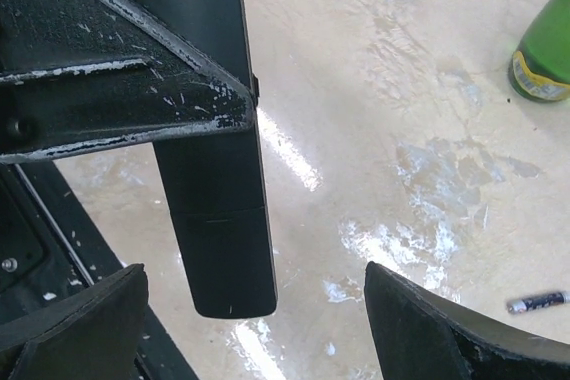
How much left-right adjustment before the fingers are lined up with the green bottle?
8.4 inches to the right
if the hand moves 3.4 inches straight ahead, does it still fall short of the green bottle
Yes
